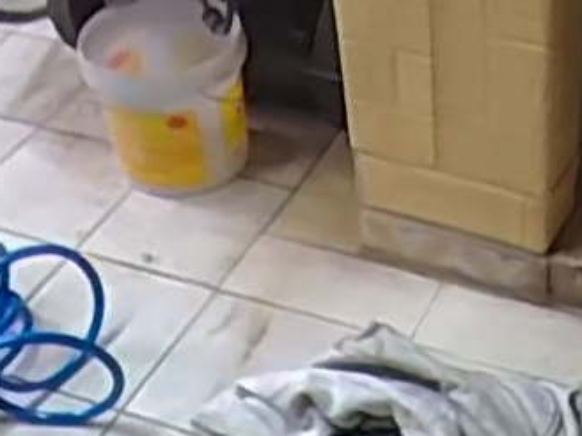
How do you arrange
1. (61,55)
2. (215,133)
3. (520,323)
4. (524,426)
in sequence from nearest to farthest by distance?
(524,426) < (520,323) < (215,133) < (61,55)

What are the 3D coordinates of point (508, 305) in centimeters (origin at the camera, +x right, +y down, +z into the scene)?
(25.8, 10.5, 140.3)

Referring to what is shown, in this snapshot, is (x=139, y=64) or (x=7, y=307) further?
(x=139, y=64)

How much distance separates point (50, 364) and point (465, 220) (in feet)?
1.658

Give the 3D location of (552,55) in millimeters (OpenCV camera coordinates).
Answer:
(271, -169, 1215)

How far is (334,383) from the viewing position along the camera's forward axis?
1.206 metres

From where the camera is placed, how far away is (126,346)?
1.448m

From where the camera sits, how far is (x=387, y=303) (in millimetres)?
1424

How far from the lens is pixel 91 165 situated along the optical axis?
68.46 inches

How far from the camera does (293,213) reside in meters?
1.590

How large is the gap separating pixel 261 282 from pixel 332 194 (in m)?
0.188

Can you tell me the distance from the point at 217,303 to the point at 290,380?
0.269m

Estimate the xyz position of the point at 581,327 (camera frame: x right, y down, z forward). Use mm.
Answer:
(337, 128, 1367)

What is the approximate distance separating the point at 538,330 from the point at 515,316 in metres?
0.035

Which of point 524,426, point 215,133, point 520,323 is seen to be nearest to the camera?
point 524,426

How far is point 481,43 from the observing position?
1.226 m

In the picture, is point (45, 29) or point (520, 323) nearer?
point (520, 323)

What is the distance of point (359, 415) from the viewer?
3.917 feet

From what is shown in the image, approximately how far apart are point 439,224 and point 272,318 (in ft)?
0.751

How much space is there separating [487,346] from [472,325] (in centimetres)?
3.5

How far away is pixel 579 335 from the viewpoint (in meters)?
1.364

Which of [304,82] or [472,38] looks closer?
[472,38]

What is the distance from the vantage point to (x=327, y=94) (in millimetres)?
1631
